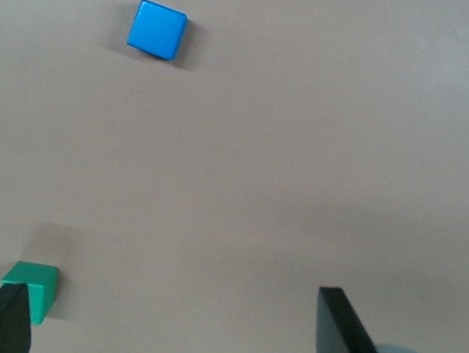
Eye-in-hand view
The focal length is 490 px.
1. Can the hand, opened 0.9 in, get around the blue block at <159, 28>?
No.
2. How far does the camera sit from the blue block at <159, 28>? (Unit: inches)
20.1 in.
